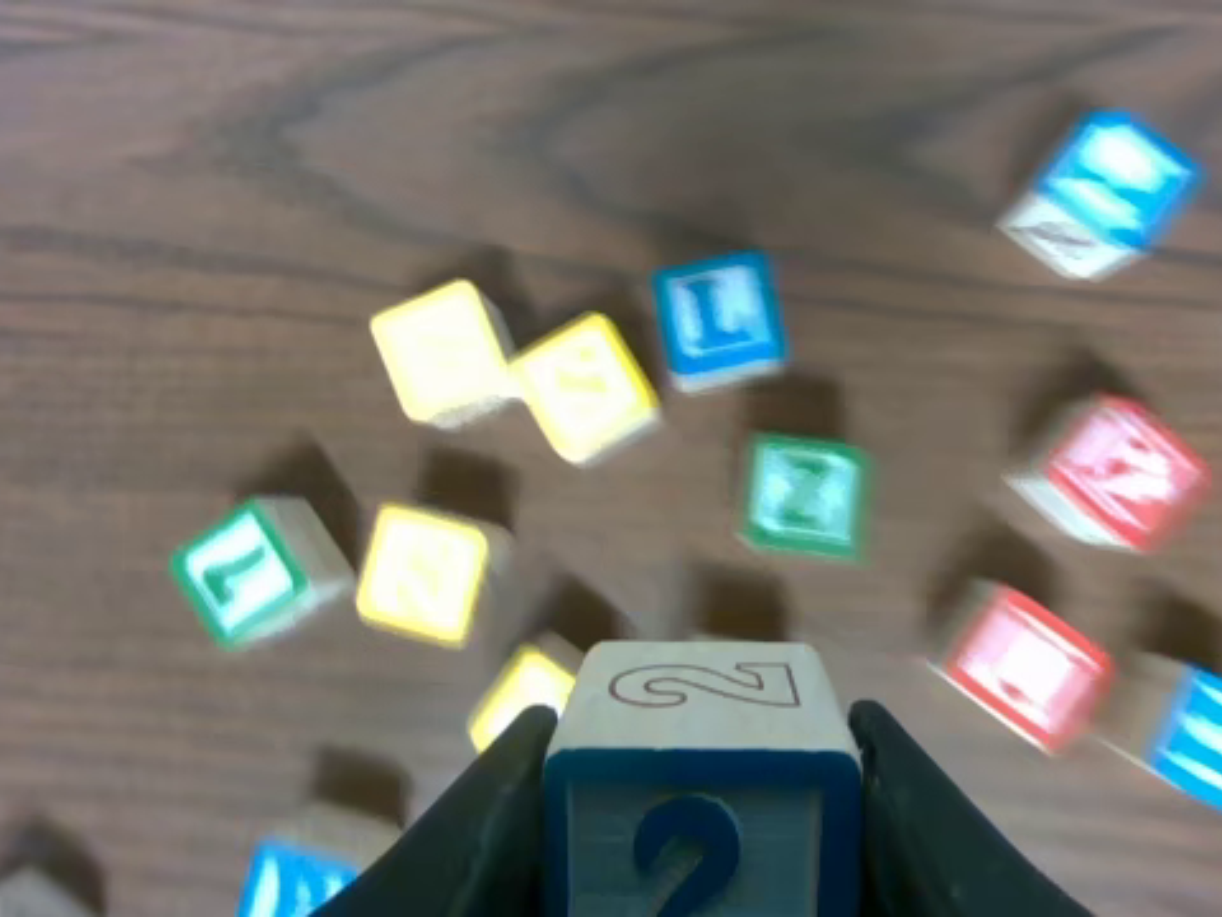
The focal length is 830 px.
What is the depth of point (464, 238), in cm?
25.9
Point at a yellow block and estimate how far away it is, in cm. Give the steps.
Pixel: (584, 385)
Edge pixels: (553, 336), (618, 443)
Apparent size = sqrt((618 - 553)**2 + (443 - 336)**2) = 125 px
Real size ~ 3.4 cm
Depth = focal length * real size / apparent size = 830 * 3.4 / 125 = 22.6 cm
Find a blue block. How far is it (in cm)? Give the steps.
Pixel: (714, 294)
Edge pixels: (707, 262), (732, 381)
Apparent size = sqrt((732 - 707)**2 + (381 - 262)**2) = 122 px
Real size ~ 3.3 cm
Depth = focal length * real size / apparent size = 830 * 3.3 / 122 = 22.5 cm
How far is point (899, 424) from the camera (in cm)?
25.2
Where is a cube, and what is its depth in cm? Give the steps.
Pixel: (701, 785)
Edge pixels: (543, 779), (861, 779)
Apparent size = 861 - 543 = 318 px
Real size ~ 2.9 cm
Depth = focal length * real size / apparent size = 830 * 2.9 / 318 = 7.6 cm
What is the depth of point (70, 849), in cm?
24.9
